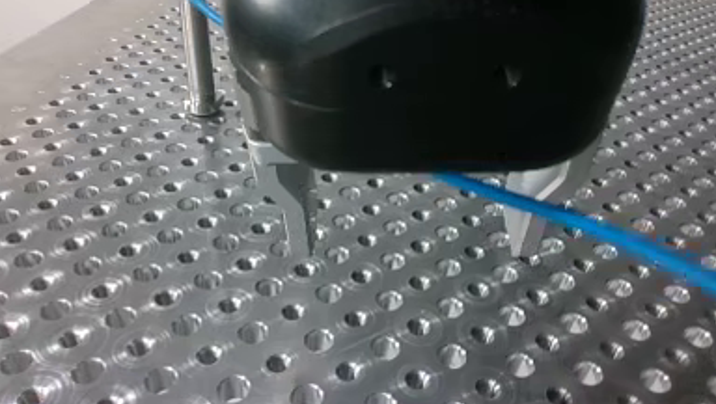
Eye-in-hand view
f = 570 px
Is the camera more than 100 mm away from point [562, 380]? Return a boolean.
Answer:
true
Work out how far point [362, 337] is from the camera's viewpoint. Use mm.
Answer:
It's roughly 172 mm from the lens.
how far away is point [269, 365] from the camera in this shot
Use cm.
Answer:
Roughly 16.2 cm from the viewpoint.
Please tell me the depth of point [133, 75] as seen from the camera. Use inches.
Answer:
It's 12.5 in away.
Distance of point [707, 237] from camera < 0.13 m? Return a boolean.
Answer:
false
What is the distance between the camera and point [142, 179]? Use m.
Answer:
The camera is 0.234 m from point [142, 179].
